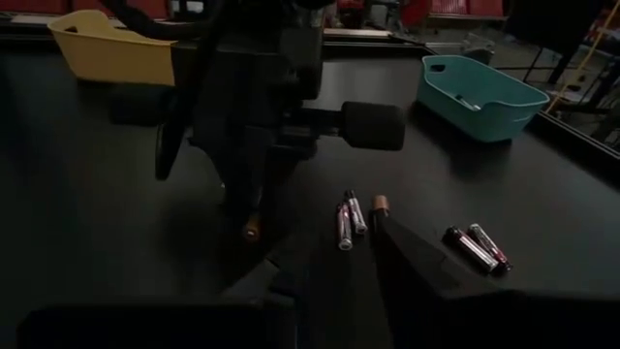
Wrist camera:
Operator: If the gripper's fingertips are the origin and the axes are the camera's (x right, y down, z forward), what are the battery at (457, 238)'s coordinates in inches?
Robot: (4.1, 1.2, 5.6)
